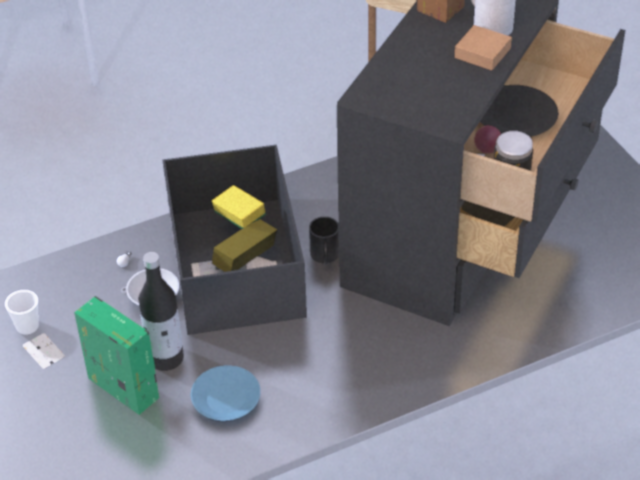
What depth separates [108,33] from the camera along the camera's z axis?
17.226ft

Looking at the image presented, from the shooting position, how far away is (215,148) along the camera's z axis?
478.9 cm

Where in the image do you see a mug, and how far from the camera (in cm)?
(324,239), 317.2 cm

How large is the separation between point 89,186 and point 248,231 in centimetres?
164.3

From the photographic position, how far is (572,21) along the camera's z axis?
524.0 cm

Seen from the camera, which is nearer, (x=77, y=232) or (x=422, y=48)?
(x=422, y=48)

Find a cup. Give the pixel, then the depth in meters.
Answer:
(23,311), 3.112 meters

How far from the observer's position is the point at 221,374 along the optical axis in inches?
117.59

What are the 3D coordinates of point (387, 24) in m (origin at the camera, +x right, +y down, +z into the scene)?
(0.246, -0.784, 5.252)

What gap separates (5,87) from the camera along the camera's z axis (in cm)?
504.2

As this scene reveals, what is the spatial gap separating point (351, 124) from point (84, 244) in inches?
31.15

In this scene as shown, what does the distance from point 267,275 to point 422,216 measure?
0.352 metres

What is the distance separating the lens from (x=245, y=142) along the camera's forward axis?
4807 mm

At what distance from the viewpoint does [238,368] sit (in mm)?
2987

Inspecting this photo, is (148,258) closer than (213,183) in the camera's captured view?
Yes

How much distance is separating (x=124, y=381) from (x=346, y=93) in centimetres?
72.4

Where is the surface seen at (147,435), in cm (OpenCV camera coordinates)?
(-34.6, 39.2, 289.6)

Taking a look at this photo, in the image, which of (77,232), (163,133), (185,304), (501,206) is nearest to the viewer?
(501,206)

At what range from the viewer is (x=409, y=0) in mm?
4574
